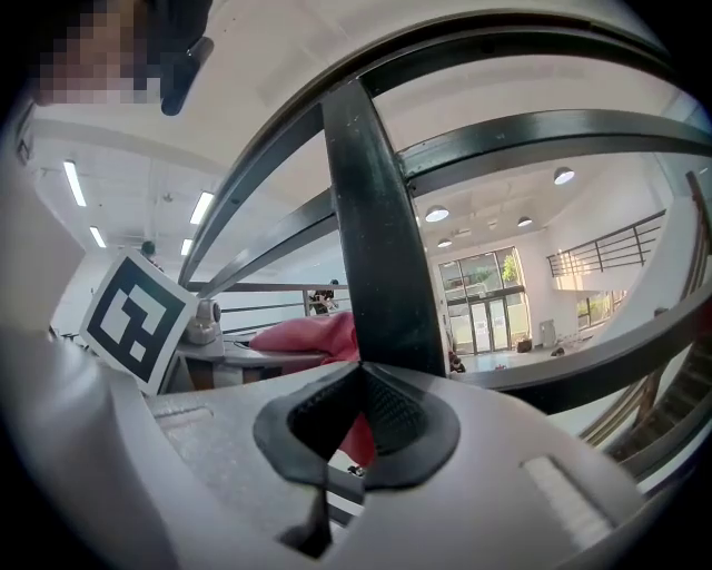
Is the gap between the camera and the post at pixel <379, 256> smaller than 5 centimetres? no
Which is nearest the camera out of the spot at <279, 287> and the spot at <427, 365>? the spot at <427, 365>
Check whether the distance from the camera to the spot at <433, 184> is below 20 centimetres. yes
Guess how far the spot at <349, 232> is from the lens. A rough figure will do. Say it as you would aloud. twelve centimetres
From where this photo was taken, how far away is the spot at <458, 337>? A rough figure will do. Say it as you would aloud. six hundred twenty-eight centimetres
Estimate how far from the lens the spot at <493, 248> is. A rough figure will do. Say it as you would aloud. five hundred sixty-two centimetres
